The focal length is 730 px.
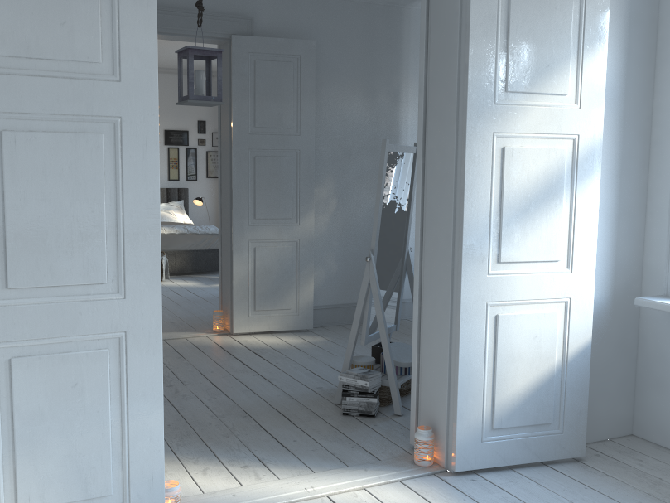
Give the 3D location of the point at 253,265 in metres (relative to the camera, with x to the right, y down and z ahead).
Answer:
(-0.65, 0.11, 5.88)

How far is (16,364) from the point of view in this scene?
7.69 feet

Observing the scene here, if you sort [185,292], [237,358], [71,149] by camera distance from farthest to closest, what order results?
[185,292] → [237,358] → [71,149]

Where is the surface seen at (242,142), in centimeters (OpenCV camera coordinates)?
(-72, -85, 574)

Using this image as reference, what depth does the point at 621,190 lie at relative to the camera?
11.6ft

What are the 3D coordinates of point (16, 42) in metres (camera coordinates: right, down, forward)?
(-0.98, -0.64, 2.25)

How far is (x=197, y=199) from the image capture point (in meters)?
10.8

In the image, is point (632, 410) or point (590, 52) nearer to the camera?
point (590, 52)

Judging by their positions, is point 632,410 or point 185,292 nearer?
point 632,410

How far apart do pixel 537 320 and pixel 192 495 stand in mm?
1646

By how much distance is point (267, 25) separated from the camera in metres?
5.82

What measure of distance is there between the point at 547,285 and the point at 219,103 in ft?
7.27

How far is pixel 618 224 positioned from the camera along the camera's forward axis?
3.57 metres

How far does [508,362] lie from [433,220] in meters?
0.70

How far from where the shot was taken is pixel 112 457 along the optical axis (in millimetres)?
2518

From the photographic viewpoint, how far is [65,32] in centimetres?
231

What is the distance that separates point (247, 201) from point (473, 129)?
303cm

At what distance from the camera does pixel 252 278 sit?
5.88m

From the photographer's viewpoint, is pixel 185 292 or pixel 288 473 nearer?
pixel 288 473

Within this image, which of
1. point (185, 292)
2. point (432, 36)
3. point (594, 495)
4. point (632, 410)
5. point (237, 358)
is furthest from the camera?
point (185, 292)

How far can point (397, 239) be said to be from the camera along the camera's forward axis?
4.30 meters

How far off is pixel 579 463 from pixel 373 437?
3.21ft

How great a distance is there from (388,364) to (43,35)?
8.04 feet
